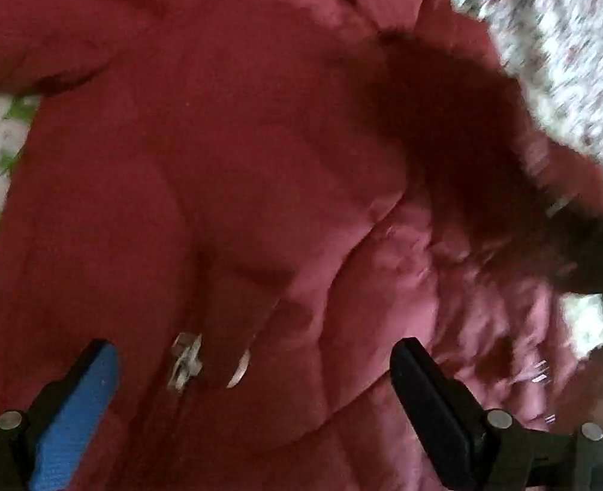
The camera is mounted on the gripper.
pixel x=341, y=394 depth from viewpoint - 17 centimetres
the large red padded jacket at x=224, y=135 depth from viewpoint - 17 centimetres
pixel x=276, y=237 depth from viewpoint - 17 centimetres
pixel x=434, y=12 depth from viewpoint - 30 centimetres
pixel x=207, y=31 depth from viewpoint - 17 centimetres
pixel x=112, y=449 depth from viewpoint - 12 centimetres
